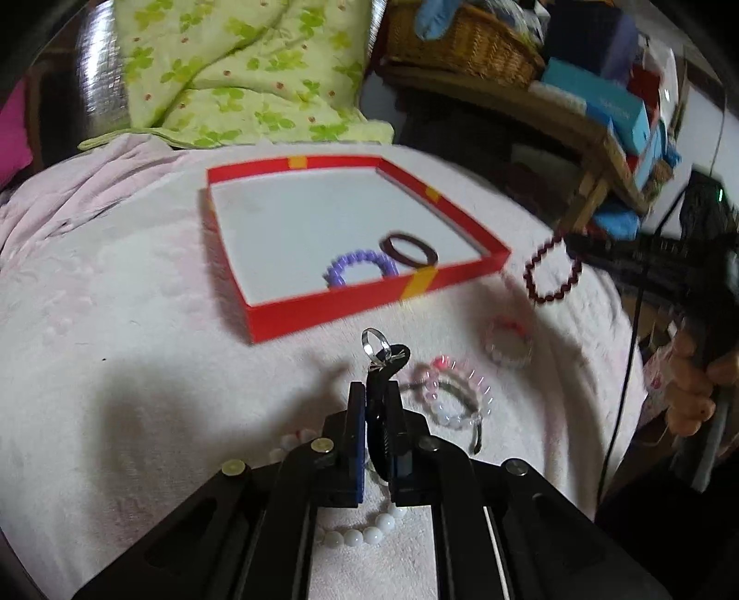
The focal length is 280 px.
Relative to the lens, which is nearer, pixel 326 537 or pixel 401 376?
pixel 326 537

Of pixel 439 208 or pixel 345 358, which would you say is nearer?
pixel 345 358

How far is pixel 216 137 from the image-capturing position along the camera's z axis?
1.523ft

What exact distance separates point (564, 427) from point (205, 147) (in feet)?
2.327

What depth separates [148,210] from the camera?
257 millimetres

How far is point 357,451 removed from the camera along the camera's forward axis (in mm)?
77

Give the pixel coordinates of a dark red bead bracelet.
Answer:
[552, 273]

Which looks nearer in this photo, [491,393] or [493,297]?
[491,393]

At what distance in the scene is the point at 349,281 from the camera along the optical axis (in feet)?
0.701

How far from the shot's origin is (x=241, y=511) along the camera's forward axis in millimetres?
52

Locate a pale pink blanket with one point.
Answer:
(116,323)

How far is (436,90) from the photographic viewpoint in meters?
0.596

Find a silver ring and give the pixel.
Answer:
[377, 344]

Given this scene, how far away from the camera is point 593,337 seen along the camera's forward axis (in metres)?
0.254

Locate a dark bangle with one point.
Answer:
[409,249]

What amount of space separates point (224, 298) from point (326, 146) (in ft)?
1.573

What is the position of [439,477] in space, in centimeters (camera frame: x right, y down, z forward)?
(1.9, 4.3, 6.5)

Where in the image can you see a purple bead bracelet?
[360, 273]

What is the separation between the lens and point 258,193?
0.290 meters

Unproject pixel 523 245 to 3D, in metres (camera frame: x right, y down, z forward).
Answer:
(0.228, -0.105, 0.363)

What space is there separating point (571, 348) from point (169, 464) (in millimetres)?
332

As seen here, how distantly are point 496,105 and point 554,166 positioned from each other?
296 mm

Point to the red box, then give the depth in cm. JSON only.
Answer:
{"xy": [324, 314], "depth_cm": 17.8}
